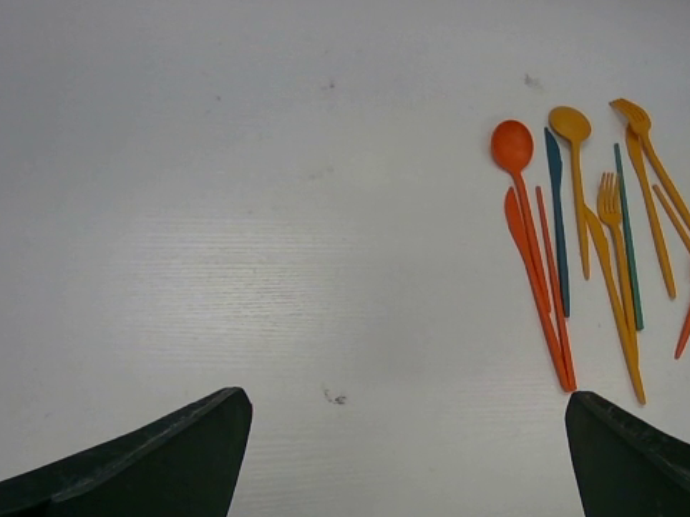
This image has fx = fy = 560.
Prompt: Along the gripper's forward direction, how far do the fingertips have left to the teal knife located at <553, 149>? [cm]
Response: Approx. 38.3 cm

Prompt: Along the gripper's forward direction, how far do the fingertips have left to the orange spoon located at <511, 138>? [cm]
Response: Approx. 36.8 cm

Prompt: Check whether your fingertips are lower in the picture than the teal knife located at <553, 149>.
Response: Yes

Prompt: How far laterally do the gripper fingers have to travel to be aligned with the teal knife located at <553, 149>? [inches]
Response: Right: 4.7 in

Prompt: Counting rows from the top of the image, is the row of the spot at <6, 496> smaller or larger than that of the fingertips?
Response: Larger

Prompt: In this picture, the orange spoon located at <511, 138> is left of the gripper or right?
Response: Right

